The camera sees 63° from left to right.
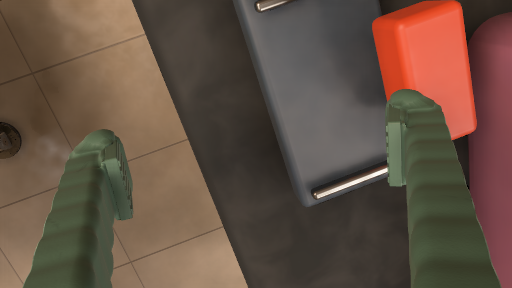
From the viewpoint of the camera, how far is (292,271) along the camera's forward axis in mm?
400

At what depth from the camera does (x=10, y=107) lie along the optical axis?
105.7cm

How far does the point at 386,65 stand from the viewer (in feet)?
0.919

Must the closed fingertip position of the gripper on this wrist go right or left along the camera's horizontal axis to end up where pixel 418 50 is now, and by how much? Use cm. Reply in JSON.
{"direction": "right", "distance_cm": 9.9}

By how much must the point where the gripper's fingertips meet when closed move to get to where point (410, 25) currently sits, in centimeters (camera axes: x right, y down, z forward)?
(9.3, -7.0, 1.5)

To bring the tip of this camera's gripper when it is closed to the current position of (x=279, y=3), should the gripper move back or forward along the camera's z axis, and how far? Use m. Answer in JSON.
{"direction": "forward", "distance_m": 0.046}

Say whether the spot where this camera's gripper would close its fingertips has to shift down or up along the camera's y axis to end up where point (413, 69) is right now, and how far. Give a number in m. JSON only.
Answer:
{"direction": "up", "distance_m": 0.046}

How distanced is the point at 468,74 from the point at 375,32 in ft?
0.211

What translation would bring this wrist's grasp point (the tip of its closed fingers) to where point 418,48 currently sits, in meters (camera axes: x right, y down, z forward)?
(0.099, -0.058, 0.020)

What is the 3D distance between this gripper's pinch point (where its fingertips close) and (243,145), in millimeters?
118

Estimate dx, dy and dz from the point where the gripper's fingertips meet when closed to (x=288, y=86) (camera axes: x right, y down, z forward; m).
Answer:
(0.025, -0.042, 0.075)

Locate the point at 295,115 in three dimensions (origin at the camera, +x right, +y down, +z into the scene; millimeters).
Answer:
(30, -22, 317)

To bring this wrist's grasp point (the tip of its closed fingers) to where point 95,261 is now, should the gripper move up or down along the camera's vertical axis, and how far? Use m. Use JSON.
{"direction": "down", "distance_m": 0.036}

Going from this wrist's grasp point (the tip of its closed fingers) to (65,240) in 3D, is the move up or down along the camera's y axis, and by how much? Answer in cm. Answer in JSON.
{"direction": "down", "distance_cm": 3.0}

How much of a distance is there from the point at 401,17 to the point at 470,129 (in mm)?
90

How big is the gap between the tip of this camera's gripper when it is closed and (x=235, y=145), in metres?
0.117

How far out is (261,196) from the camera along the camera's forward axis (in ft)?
1.211

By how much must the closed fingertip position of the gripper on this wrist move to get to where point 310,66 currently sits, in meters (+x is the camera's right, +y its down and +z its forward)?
(0.041, -0.057, 0.074)

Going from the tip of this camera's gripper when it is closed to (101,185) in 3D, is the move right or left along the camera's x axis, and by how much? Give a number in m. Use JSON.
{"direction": "left", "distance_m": 0.067}

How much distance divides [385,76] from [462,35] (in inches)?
2.07
